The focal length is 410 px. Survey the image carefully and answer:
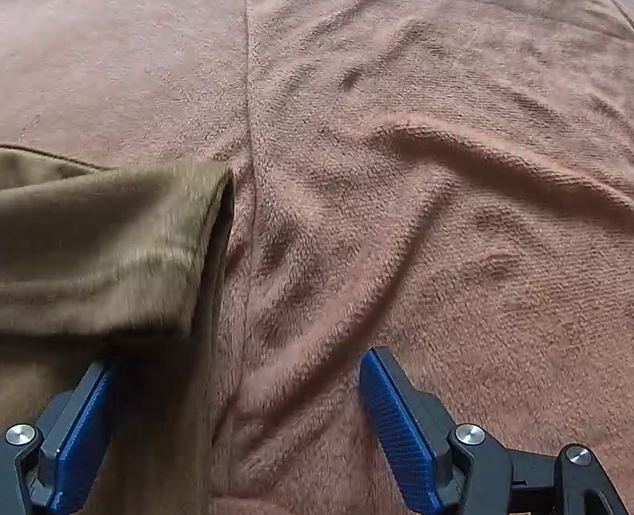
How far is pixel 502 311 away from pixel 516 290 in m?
0.010

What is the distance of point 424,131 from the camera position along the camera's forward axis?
161mm

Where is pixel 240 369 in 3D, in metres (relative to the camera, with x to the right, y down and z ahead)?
(-0.023, 0.035, 0.125)

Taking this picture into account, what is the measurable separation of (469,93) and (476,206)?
0.060 meters

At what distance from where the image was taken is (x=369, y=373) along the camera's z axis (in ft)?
0.384

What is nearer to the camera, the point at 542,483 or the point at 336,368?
the point at 542,483

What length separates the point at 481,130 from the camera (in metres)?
0.162

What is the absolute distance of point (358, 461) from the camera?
0.119 m

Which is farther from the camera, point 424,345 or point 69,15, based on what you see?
point 69,15

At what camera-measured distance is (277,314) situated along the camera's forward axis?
13.2cm

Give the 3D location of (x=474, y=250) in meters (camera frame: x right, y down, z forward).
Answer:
(0.056, -0.002, 0.143)

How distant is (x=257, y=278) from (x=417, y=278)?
2.09 inches

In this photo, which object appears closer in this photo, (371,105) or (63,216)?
(63,216)

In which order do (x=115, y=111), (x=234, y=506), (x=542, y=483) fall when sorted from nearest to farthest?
1. (x=542, y=483)
2. (x=234, y=506)
3. (x=115, y=111)

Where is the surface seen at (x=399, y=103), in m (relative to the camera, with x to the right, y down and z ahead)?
(0.036, -0.064, 0.169)

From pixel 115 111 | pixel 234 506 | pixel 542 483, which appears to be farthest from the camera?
pixel 115 111

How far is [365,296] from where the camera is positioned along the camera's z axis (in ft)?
0.433

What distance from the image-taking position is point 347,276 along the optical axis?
5.38 inches

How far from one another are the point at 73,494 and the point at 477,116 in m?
0.190

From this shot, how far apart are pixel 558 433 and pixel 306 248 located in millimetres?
112

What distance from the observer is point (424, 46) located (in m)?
0.186

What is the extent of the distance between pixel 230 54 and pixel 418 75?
0.087m

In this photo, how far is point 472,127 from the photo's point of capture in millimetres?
162
